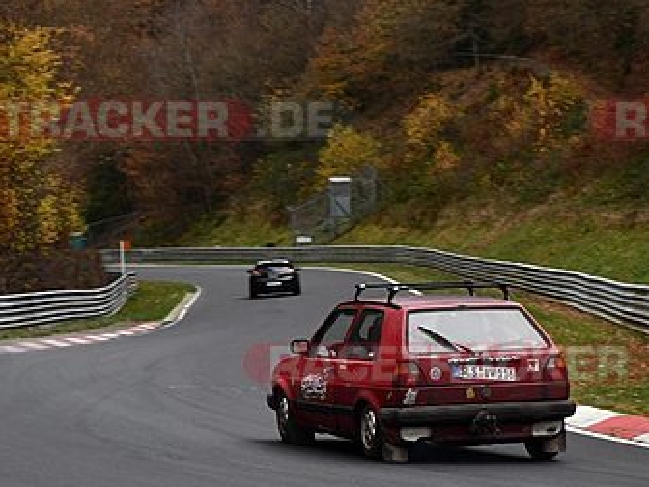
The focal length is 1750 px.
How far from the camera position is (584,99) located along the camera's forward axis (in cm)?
6928

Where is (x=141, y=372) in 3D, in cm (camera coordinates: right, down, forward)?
(-263, 185, 2577)

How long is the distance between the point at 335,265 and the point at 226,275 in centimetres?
490

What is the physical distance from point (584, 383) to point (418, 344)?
26.5ft

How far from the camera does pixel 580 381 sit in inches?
888

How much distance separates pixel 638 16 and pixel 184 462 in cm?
5449

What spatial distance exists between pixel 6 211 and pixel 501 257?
757 inches

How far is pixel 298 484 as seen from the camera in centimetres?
1300

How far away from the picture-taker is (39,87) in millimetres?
49223

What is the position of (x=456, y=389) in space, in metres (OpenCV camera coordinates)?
(1.09, 1.20, 14.39)

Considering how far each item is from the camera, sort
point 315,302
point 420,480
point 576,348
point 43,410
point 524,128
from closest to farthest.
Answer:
point 420,480 < point 43,410 < point 576,348 < point 315,302 < point 524,128

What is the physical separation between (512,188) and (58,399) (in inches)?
1971

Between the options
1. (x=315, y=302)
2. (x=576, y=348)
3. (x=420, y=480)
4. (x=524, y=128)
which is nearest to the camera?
(x=420, y=480)

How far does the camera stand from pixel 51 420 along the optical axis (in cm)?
1834

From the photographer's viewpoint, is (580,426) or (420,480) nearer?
(420,480)

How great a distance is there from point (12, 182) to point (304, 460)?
3568cm

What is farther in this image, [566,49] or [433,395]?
[566,49]

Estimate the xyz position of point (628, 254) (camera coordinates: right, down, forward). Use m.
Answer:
(8.49, 0.31, 48.38)

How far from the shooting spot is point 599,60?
237 feet

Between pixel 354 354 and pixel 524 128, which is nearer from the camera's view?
pixel 354 354

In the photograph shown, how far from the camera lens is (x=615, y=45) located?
7024 centimetres

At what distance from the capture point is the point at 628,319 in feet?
113

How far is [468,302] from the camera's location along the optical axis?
15039mm
